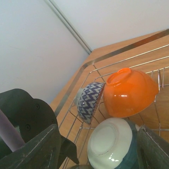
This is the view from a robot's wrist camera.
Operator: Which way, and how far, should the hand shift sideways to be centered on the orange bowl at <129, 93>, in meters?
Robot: 0.052 m right
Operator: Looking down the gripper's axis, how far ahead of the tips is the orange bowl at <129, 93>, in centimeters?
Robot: About 14.1 cm
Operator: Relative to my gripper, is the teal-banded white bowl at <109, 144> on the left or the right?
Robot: Right
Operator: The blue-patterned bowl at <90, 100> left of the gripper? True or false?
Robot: True
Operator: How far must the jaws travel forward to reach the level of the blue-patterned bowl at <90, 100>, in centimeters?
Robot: About 18.7 cm
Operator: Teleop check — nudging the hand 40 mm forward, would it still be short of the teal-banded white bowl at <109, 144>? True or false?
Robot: True
